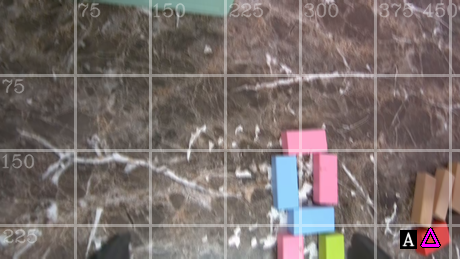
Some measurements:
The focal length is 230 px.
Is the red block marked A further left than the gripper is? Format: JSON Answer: {"value": false}
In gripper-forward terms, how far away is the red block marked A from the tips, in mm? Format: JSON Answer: {"value_mm": 168}
